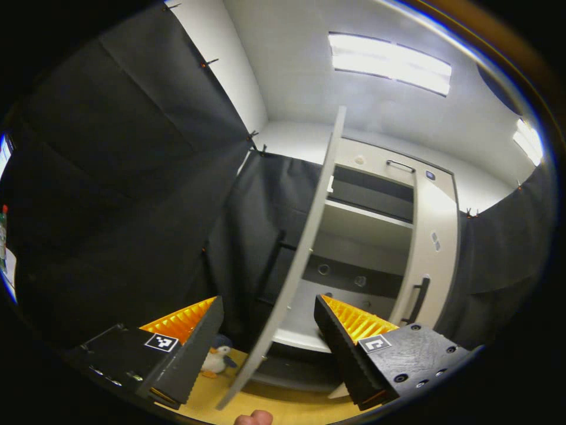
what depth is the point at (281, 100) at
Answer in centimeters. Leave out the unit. 188.8
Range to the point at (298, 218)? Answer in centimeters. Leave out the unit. 96.4
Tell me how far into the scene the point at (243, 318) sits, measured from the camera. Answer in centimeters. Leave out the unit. 73.6
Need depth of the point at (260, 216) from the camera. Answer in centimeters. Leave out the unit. 96.7
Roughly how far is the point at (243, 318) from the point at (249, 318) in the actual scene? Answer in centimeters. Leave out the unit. 2.6
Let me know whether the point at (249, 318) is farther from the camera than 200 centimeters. No.
